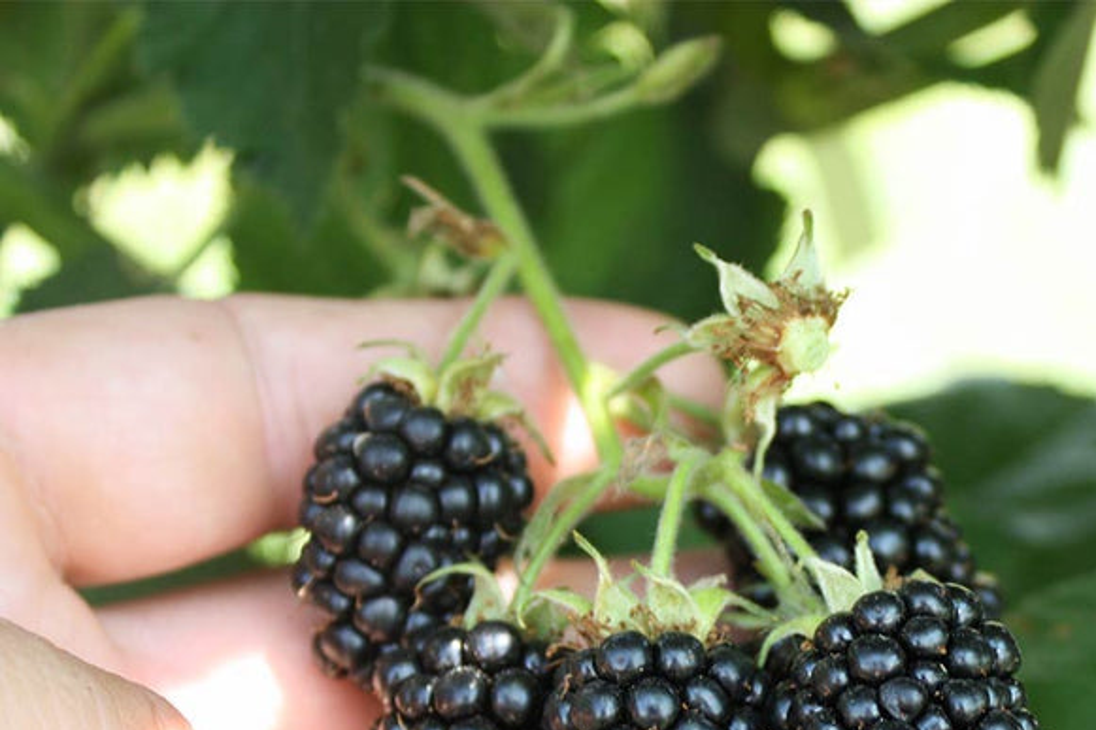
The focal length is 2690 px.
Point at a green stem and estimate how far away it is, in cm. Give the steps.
Pixel: (514, 232)
Edge pixels: (419, 78), (619, 466)
Size in pixels = sqrt((619 - 419)**2 + (466 - 78)**2) = 437 px
Physical size ~ 4.2 cm
Depth = focal length * physical size / size in pixels = 2690 * 4.2 / 437 = 25.9 cm
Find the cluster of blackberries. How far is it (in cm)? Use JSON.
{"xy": [668, 713], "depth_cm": 21.5}
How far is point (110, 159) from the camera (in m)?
0.327
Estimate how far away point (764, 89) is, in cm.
30.3
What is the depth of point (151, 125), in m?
0.316
